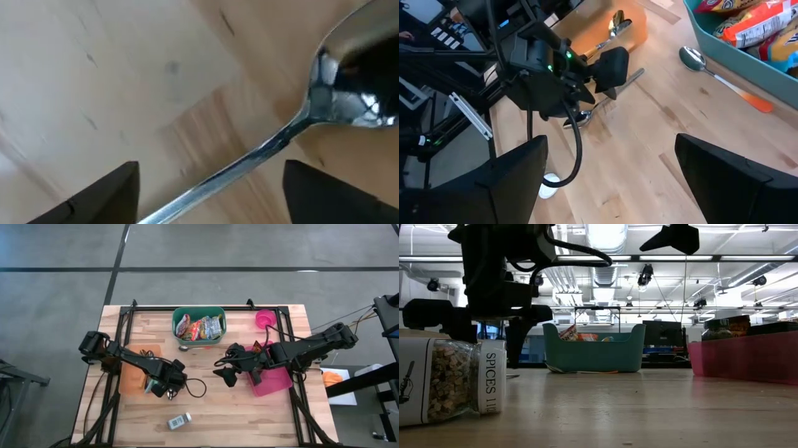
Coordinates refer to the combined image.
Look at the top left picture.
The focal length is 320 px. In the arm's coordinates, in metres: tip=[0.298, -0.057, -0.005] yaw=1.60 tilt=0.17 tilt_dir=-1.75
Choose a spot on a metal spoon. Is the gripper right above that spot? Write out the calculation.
Metal spoon: at (338, 115)
Spot straight below the gripper: (216, 158)
Error right in the image ~ 0.037 m
Error up in the image ~ 0.024 m
Image right, in the arm's axes = (cos(yaw), sin(yaw)) = (cos(1.60), sin(1.60)) = (-0.029, 1.000)
Image up, in the arm's axes = (-sin(yaw), cos(yaw)) = (-1.000, -0.029)
Move = error right * image right + error up * image up = 0.037 * (-0.029, 1.000) + 0.024 * (-1.000, -0.029) = (-0.025, 0.036) m
Goal = tip + move = (0.298, -0.057) + (-0.025, 0.036) = (0.273, -0.021) m
Length of the move = sqrt((-0.025)**2 + 0.036**2) = 0.044 m
Lined up (within 0.02 m)? 0.044 >= 0.02, so no
